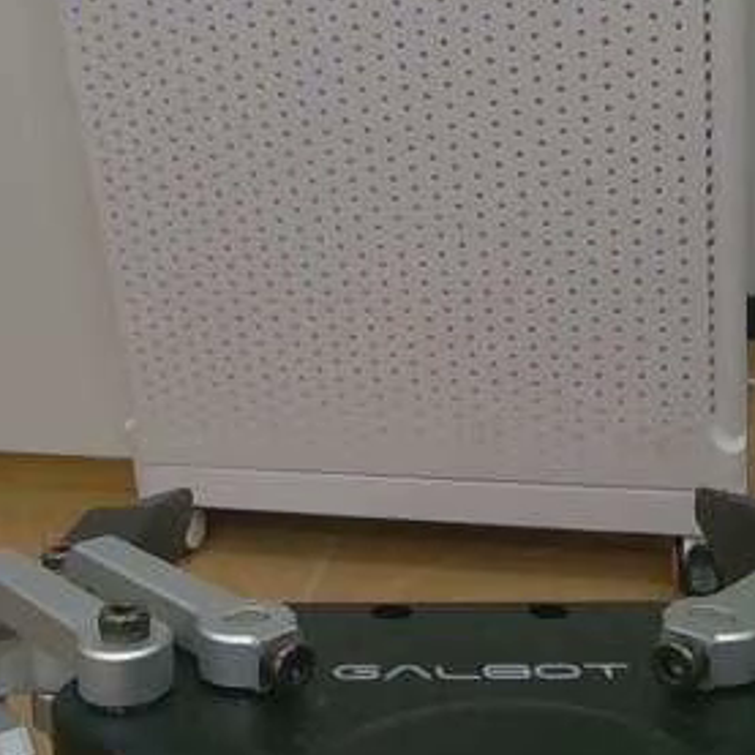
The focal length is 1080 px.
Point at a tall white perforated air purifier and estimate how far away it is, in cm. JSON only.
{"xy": [361, 28], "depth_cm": 83.2}
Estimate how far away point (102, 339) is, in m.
1.06
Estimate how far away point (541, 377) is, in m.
0.89
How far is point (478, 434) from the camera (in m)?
0.93
